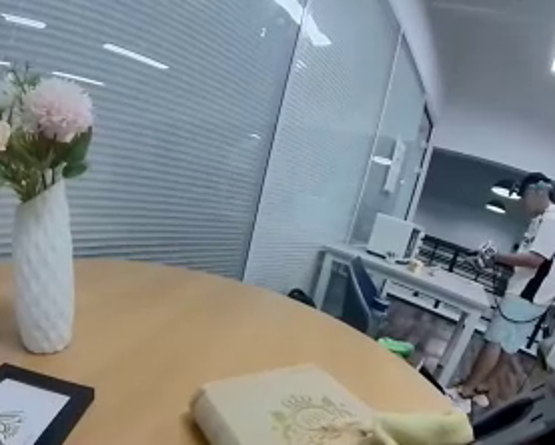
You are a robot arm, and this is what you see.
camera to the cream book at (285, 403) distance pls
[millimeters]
242 mm.
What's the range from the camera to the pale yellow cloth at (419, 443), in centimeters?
16.5 cm.
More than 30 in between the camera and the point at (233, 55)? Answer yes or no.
Yes.
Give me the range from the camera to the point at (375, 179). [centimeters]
241.3 cm.
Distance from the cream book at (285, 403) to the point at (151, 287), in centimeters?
43.0 cm.
